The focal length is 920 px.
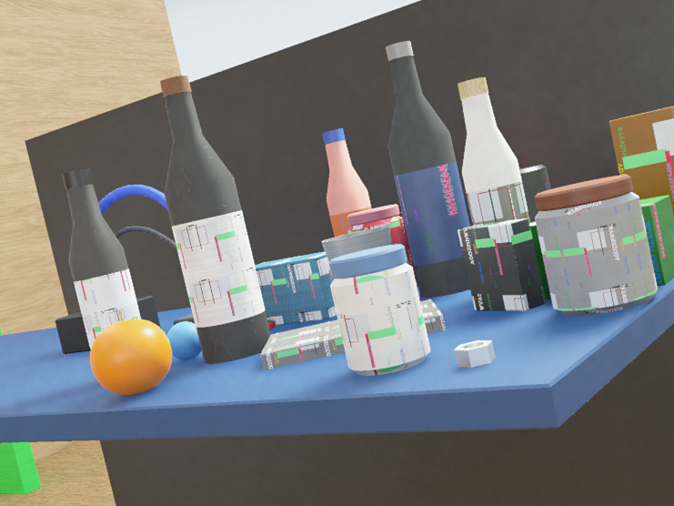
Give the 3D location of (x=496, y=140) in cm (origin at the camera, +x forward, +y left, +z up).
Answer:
(97.2, -16.8, 11.9)

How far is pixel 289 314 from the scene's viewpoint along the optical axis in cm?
113.9

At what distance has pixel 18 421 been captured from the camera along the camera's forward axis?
926mm

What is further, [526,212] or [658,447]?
[658,447]

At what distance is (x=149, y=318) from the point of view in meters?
1.389

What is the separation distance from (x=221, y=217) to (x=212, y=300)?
87 mm

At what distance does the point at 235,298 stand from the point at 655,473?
2.722ft

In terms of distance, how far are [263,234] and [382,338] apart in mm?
1106

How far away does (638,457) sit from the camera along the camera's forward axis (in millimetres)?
1448

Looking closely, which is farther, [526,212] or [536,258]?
[526,212]

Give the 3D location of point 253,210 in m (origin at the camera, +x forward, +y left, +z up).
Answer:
(1.806, 0.164, 0.083)

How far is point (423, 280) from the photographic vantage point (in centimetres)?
109.6

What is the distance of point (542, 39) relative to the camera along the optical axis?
4.633 ft

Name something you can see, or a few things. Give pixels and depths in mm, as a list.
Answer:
- ball (184, 340): 1011 mm
- bottle (211, 237): 947 mm
- nut (475, 354): 678 mm
- box (502, 266): 876 mm

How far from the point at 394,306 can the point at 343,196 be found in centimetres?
57.8

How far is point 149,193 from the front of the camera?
1247 mm

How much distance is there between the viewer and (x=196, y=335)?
1018mm

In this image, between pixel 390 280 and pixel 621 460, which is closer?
pixel 390 280
